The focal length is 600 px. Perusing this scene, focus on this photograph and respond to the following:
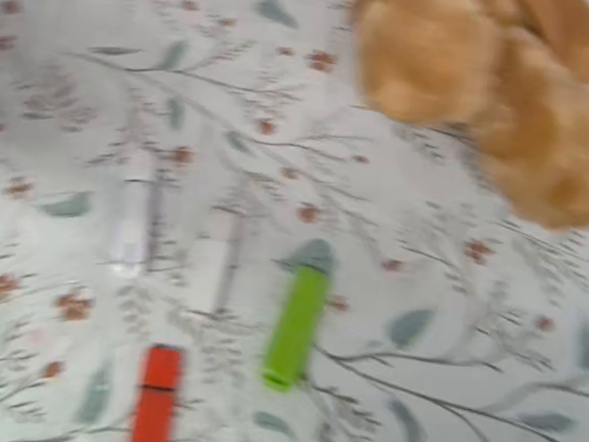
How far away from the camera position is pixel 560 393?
12.74 inches

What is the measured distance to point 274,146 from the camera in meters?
0.349

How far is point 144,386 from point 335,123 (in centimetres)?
17.8

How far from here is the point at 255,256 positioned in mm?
321

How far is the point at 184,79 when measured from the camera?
35.7 centimetres

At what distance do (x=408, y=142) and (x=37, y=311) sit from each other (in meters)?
0.226

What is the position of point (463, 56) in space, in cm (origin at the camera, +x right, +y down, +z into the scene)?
(6.9, -6.4, 24.5)

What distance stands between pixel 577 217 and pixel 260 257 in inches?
6.16

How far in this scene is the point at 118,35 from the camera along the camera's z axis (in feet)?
1.185

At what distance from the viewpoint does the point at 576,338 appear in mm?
337

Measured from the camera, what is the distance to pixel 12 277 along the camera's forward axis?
29.4 centimetres

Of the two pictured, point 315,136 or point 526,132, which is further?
point 315,136

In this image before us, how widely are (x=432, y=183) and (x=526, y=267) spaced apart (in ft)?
0.218

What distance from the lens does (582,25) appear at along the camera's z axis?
1.228 ft

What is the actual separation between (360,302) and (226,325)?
0.233ft

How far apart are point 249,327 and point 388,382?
0.073 metres

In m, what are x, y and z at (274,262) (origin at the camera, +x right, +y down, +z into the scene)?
(-0.011, 0.019, 0.322)

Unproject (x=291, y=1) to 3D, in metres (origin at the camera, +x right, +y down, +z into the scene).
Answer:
(-0.002, -0.142, 0.397)

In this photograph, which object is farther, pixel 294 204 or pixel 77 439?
pixel 294 204

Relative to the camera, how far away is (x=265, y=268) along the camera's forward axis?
1.050ft
